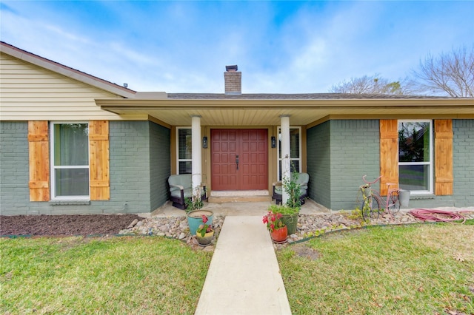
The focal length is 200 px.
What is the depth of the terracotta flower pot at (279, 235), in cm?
325.2
